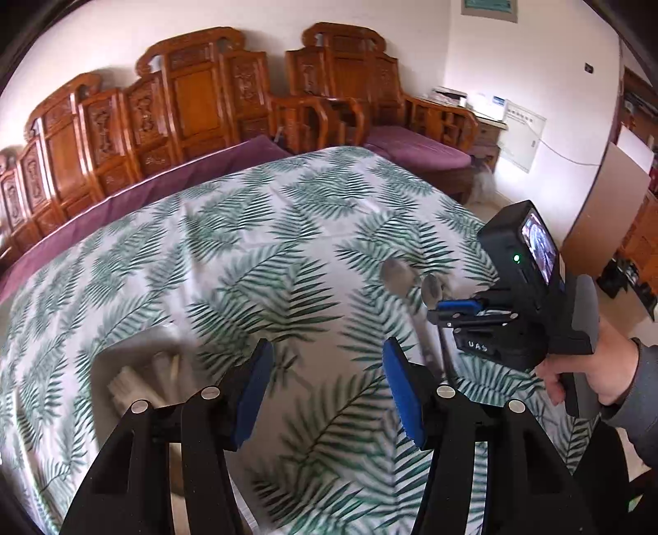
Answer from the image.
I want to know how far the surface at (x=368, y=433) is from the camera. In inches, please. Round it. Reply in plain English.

In camera coordinates, the surface at (x=368, y=433) has a depth of 8 in.

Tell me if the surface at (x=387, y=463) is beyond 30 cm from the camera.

No

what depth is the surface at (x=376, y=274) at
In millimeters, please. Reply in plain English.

The surface at (x=376, y=274) appears at a camera distance of 318 mm.

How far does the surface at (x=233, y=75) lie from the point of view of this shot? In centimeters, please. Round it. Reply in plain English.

The surface at (x=233, y=75) is at a depth of 80 cm.

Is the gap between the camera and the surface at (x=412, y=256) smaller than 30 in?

Yes

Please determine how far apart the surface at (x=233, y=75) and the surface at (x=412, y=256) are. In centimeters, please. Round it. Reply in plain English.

The distance of the surface at (x=233, y=75) from the surface at (x=412, y=256) is about 114 cm.

